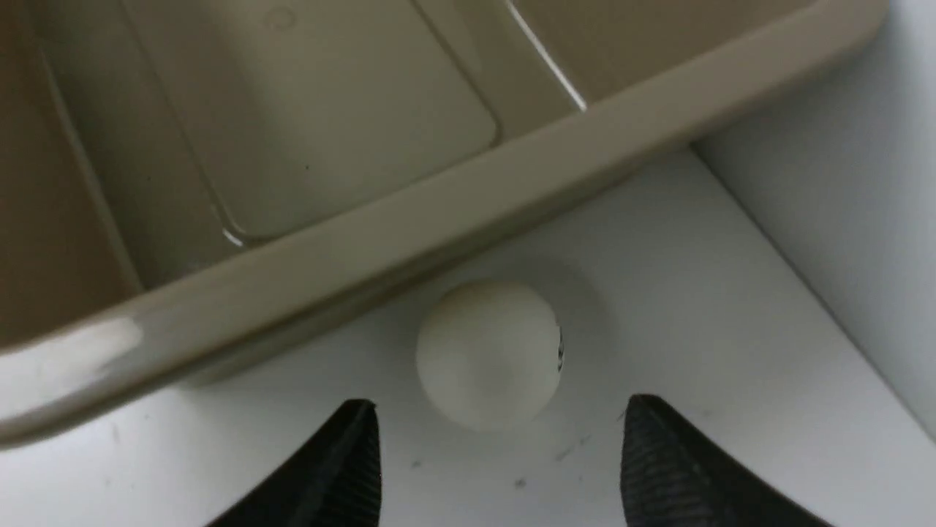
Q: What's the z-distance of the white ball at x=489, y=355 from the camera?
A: 6.7 inches
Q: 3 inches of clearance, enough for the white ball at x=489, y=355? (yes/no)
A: Yes
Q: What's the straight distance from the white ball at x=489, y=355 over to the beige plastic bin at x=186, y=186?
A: 4.8 inches
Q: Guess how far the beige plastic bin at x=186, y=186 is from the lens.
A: 8.6 inches
